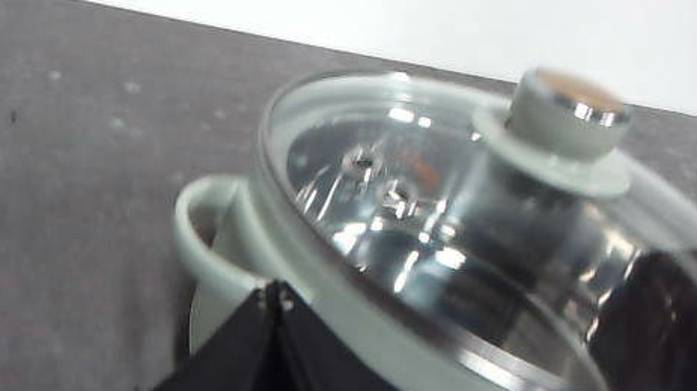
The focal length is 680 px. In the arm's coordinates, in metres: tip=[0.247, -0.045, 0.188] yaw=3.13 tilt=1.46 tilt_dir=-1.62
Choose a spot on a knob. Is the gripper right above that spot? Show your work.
Knob: pixel (566, 107)
Going straight down, the gripper lands: below the image
Gap right in the image ≈ 0.115 m
Gap up in the image ≈ 0.143 m
Image right, in the arm's axes = (cos(yaw), sin(yaw)) = (cos(3.13), sin(3.13)) = (-1.000, 0.012)
Image up, in the arm's axes = (-sin(yaw), cos(yaw)) = (-0.012, -1.000)
Move = gap right * image right + gap up * image up = 0.115 * (-1.000, 0.012) + 0.143 * (-0.012, -1.000) = (-0.117, -0.142) m
Goal = tip + move = (0.247, -0.045) + (-0.117, -0.142) = (0.130, -0.187) m
Length of the move = sqrt((-0.117)^2 + (-0.142)^2) = 0.184 m
Lined up (within 0.02 m)? 0.184 >= 0.02, so no
